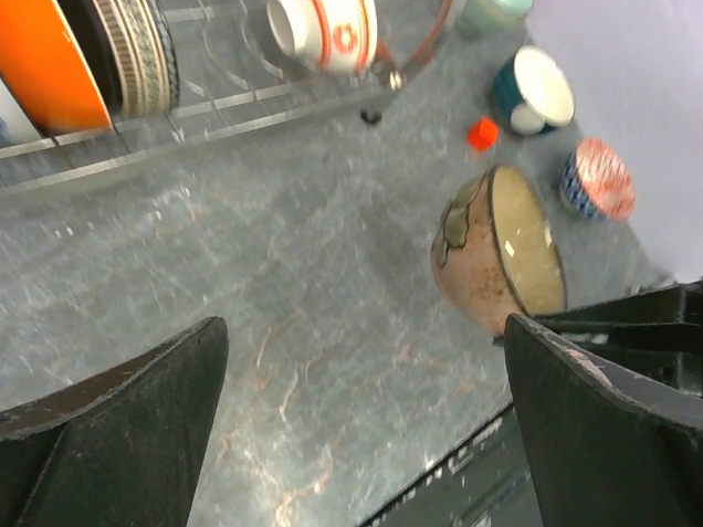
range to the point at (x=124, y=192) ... 37cm
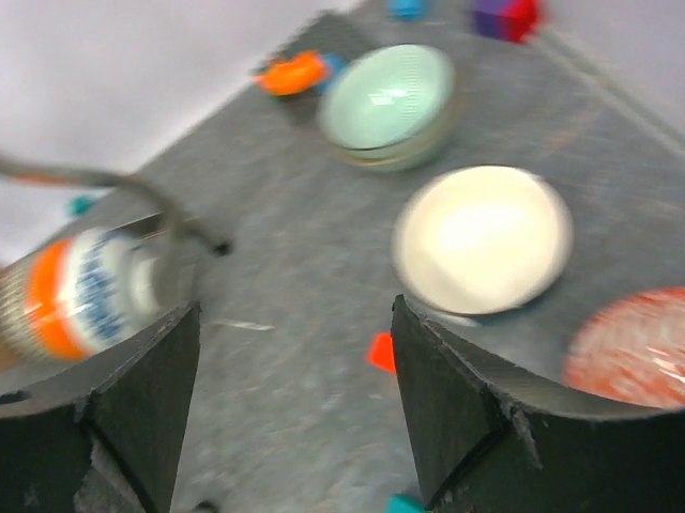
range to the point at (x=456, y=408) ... 9cm
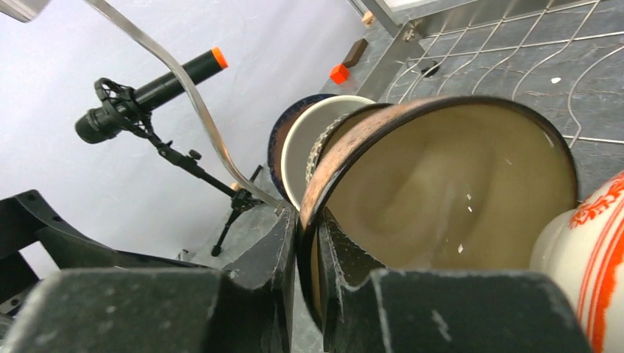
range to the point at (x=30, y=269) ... 31cm
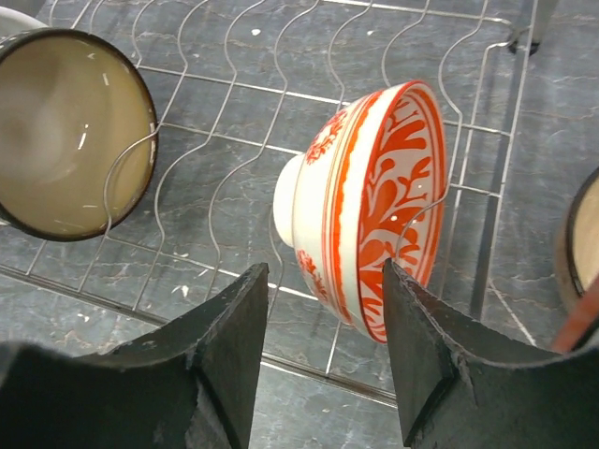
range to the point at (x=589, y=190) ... 19cm
